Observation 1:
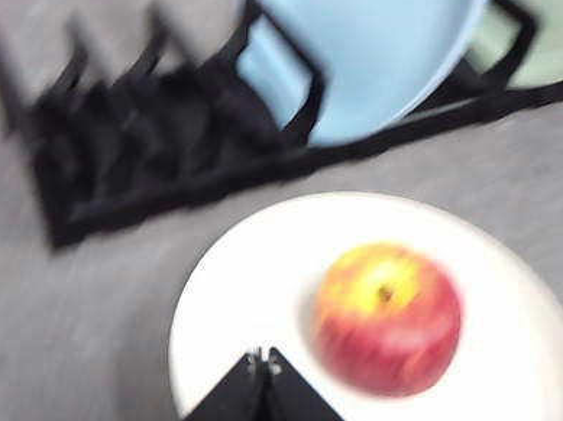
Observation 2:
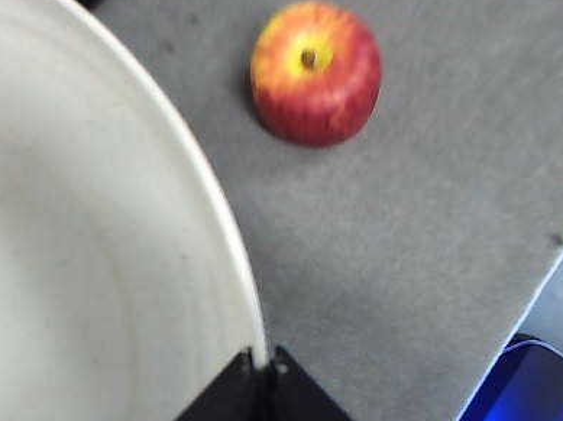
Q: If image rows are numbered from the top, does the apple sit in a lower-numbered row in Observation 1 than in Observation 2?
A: No
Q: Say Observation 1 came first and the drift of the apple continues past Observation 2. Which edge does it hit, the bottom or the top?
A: The top
